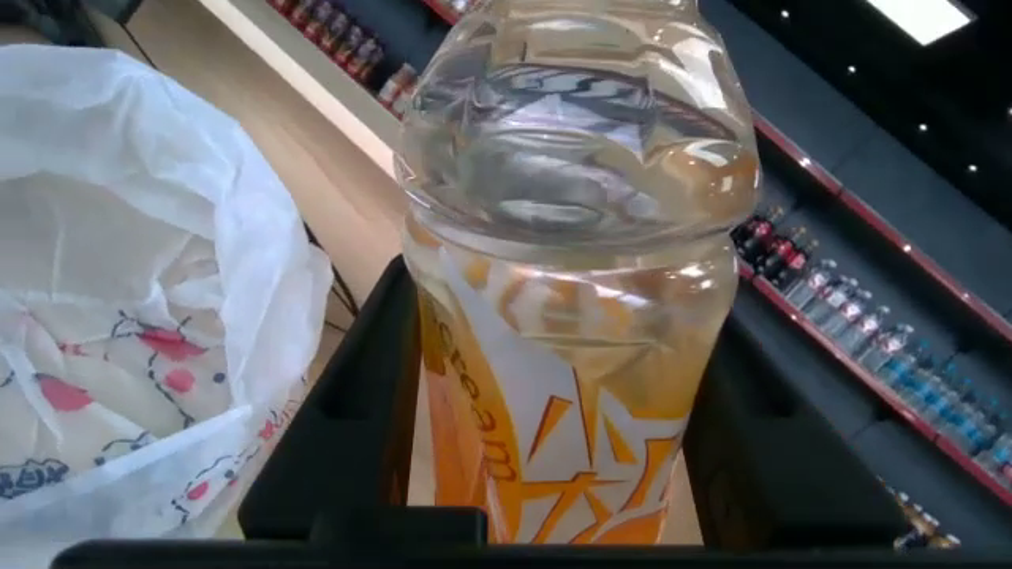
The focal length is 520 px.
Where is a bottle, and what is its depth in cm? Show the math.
Location: (807, 290)
Opposite edges: (789, 301), (836, 265)
Size in the image = √((836 − 789)² + (301 − 265)²) = 59 px
True size ≈ 18.0 cm
Distance from the camera = focal length × true size / size in the image = 520 × 18.0 / 59 = 158.6 cm
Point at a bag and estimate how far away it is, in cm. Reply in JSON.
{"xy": [166, 274], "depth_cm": 39.0}
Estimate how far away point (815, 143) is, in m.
1.888
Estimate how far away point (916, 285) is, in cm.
172.9
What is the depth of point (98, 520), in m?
0.234
